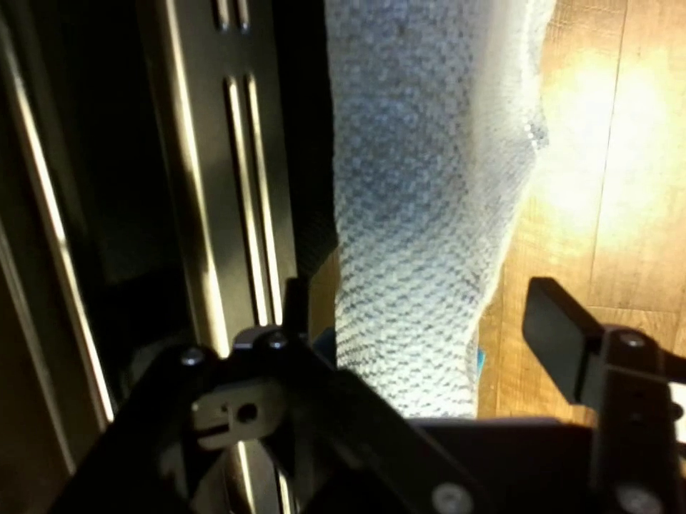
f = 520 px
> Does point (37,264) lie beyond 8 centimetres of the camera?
Yes
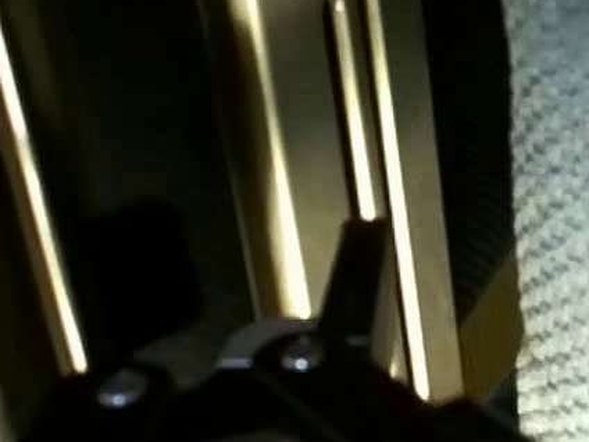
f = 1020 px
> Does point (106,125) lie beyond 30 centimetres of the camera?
No
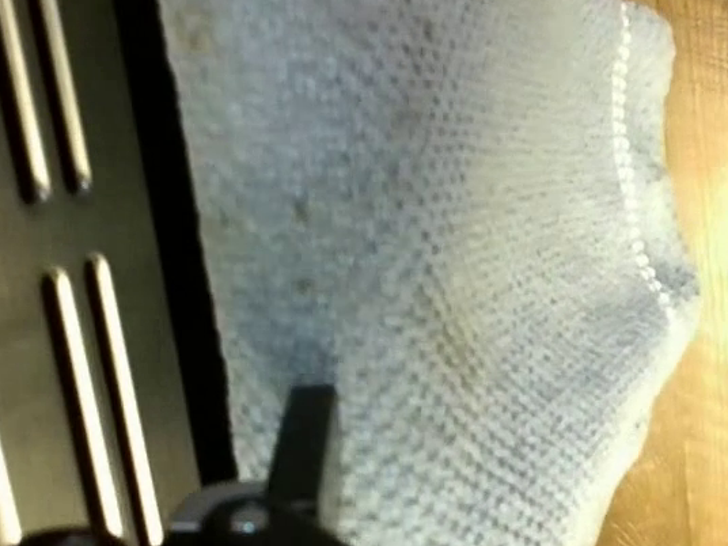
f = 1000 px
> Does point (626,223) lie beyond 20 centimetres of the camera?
Yes
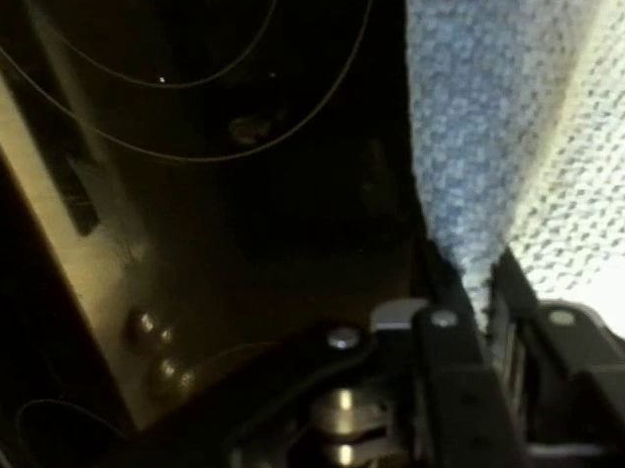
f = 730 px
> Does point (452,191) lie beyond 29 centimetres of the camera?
No
